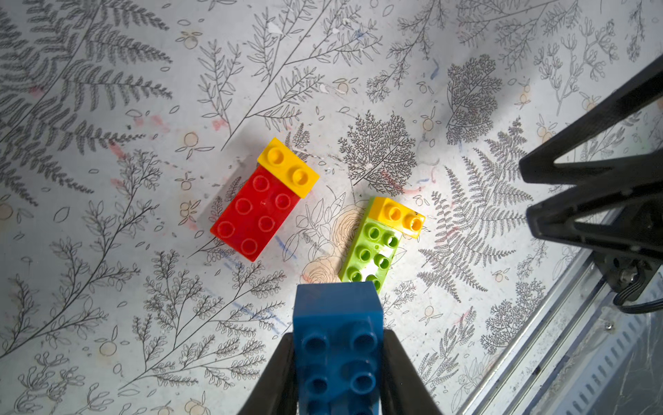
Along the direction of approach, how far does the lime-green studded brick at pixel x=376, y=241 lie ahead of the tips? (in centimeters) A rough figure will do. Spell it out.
Eight centimetres.
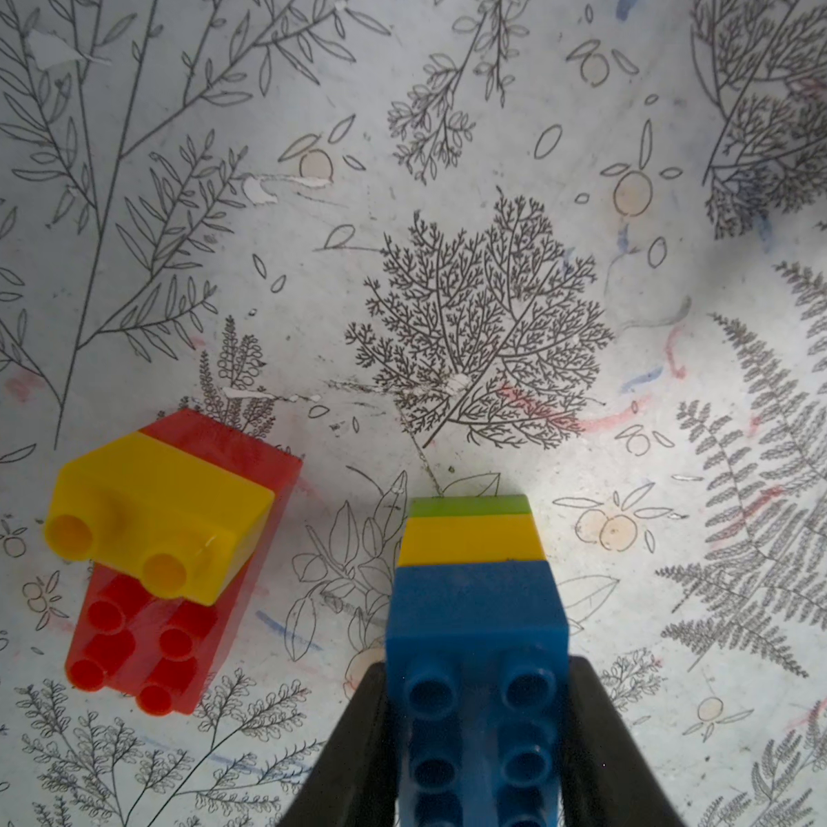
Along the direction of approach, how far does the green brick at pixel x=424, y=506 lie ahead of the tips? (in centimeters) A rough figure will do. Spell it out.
Four centimetres.
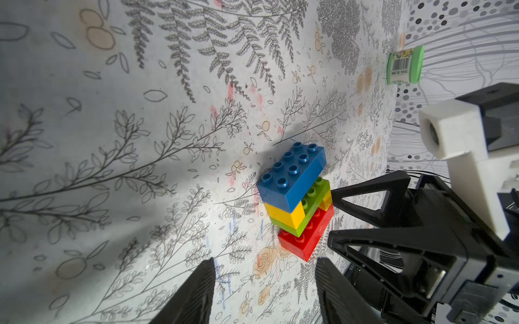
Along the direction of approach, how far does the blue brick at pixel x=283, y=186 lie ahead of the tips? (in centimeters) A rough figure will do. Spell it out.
Six centimetres.
